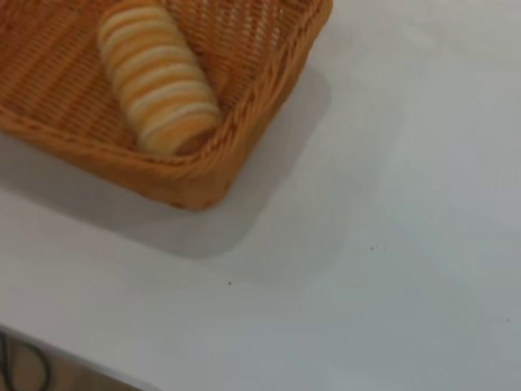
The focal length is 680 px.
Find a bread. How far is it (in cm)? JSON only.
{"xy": [158, 79], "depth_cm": 47.5}
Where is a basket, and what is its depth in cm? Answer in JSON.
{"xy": [259, 101], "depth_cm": 42.6}
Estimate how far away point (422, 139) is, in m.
0.536
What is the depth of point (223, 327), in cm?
45.3
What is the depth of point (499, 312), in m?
0.468
